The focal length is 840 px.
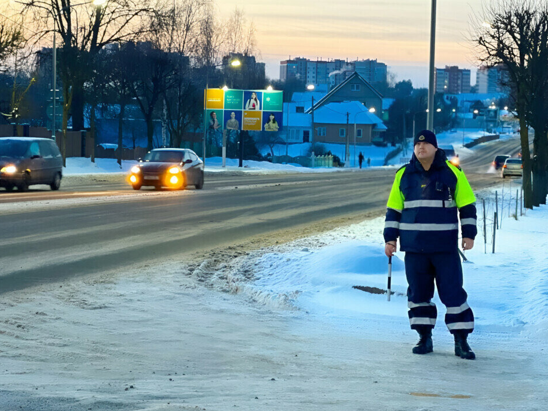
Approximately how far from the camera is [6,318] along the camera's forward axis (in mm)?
7931

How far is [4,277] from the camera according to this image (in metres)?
10.3

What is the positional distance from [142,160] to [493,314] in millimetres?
22139

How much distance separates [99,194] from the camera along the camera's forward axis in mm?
24695

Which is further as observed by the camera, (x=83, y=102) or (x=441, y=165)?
(x=83, y=102)

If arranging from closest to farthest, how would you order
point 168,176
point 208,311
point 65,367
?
point 65,367
point 208,311
point 168,176

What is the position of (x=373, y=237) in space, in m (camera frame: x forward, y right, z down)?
(15.54, 1.84, 0.58)

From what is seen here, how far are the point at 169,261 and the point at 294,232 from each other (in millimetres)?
4999

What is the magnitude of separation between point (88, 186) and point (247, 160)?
3755cm

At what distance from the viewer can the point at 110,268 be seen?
1143 centimetres

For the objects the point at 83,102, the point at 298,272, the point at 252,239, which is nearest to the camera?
the point at 298,272

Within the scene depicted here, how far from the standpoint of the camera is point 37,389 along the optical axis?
17.8 feet

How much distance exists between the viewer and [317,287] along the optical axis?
10.3 m

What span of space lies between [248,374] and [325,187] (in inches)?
1157

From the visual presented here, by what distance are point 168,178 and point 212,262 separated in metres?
17.0

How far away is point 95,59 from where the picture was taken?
53.6 meters

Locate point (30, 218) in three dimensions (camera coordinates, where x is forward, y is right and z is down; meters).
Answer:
(17.14, -4.92, 0.26)

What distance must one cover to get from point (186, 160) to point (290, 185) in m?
7.08

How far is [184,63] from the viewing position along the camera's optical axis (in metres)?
65.9

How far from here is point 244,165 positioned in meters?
63.7

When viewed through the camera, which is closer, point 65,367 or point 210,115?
point 65,367

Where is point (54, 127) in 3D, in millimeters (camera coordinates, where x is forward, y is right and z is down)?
(38036, -9882, -3532)

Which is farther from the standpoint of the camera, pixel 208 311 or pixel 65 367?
pixel 208 311
